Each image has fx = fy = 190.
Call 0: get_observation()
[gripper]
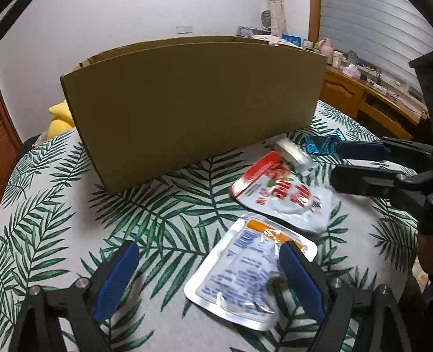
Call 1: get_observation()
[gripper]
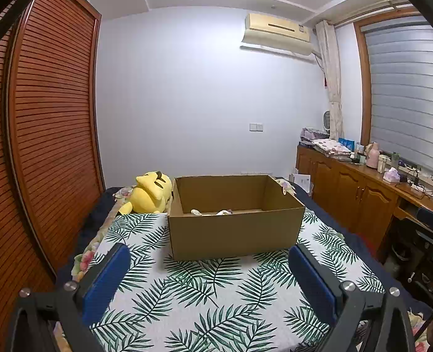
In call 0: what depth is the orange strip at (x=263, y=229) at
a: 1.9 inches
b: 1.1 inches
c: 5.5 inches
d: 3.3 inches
c
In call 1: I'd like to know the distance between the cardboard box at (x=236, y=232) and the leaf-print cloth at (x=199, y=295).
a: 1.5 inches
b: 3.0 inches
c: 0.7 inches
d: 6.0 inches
d
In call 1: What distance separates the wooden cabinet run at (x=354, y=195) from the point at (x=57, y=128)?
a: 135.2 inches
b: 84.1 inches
b
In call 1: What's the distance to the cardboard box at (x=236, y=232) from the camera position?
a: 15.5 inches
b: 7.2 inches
a
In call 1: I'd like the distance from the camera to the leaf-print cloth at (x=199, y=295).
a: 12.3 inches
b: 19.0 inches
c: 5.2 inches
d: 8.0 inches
a
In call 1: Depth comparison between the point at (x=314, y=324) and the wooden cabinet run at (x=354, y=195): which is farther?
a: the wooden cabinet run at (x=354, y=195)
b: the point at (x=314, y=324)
a
